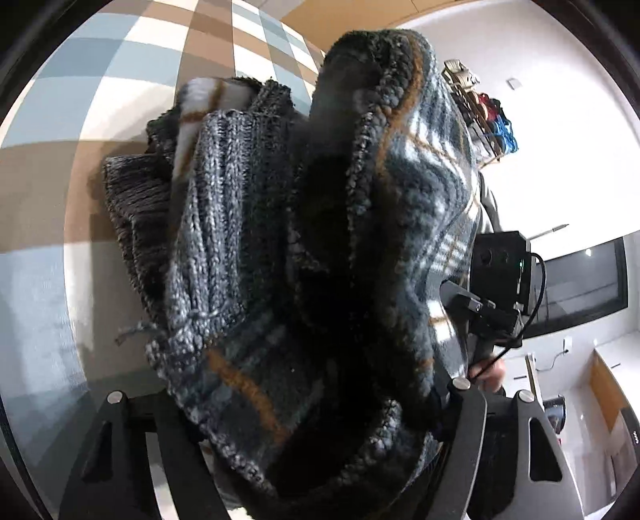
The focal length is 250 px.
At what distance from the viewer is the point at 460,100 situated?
0.98m

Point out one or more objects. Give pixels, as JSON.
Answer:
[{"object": "dark screen", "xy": [580, 288]}, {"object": "thick plaid fleece garment", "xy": [420, 191]}]

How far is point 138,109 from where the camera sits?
4.03 inches

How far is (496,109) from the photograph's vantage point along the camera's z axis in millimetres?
925

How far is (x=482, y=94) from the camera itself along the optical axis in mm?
942

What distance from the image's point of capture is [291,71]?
0.27m

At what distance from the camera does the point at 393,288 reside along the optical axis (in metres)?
0.09

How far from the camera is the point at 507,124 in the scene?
3.084 feet

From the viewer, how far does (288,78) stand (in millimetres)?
257
